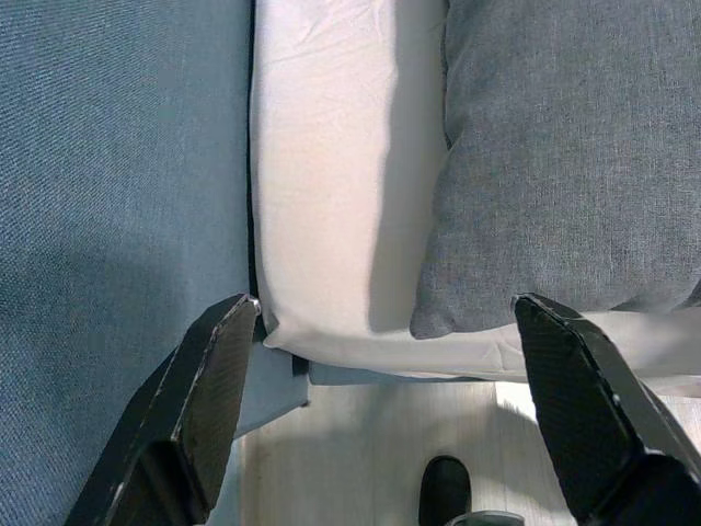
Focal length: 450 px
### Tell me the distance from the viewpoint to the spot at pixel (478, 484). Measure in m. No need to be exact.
Somewhere near 0.65 metres.

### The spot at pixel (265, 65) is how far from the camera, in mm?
I'd estimate 406 millimetres.

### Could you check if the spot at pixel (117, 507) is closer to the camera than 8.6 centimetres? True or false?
True

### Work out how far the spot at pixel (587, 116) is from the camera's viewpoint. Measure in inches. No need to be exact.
Its depth is about 9 inches.

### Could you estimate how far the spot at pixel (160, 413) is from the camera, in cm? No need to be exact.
7 centimetres.

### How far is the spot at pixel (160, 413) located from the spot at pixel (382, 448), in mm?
Around 679 millimetres, point to point.

